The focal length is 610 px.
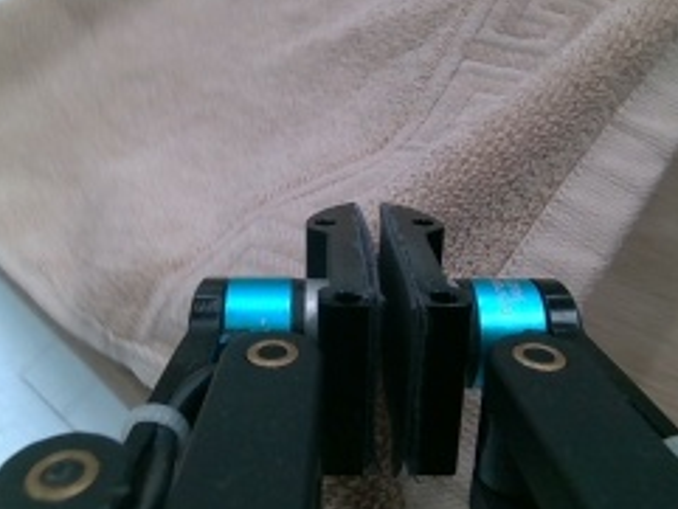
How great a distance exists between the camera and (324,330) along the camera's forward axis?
0.274 feet

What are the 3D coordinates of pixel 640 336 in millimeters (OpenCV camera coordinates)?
(100, 27, 209)

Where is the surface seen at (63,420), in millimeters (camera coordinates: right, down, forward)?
(-91, 55, 199)

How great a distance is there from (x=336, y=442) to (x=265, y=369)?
22 millimetres

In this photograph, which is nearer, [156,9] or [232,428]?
[232,428]

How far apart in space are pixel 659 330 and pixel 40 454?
203mm

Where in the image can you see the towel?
[178,102]

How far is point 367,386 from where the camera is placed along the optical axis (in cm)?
8.5

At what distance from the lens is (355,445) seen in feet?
0.282

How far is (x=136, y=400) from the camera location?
0.201 metres

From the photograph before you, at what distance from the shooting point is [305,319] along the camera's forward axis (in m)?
0.086

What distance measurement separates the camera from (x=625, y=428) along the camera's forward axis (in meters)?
0.062

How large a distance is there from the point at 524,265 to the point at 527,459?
0.345 feet

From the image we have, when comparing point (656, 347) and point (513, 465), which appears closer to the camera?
point (513, 465)

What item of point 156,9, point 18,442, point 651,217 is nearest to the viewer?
point 18,442

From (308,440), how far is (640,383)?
0.565 ft

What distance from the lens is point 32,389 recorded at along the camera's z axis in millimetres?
205

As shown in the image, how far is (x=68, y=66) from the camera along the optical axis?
25.6 cm
